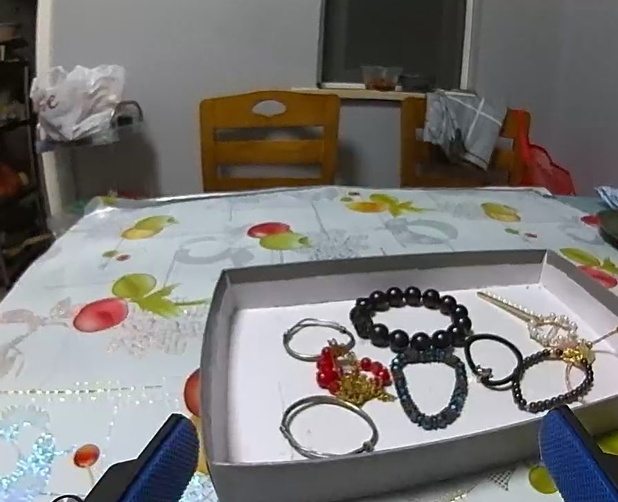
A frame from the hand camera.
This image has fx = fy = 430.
> Quick one: depth of the pearl hair clip near column 544, row 324?
[a] 30.2 cm
[b] 14.2 cm
[c] 20.8 cm
[d] 9.8 cm
a
> which is nearer, point column 378, row 439 or the shallow grey tray near column 261, row 483
[a] the shallow grey tray near column 261, row 483
[b] point column 378, row 439
a
> What's the depth to point column 601, row 242?
[a] 49.0 cm
[b] 15.9 cm
[c] 27.9 cm
[d] 9.0 cm
a
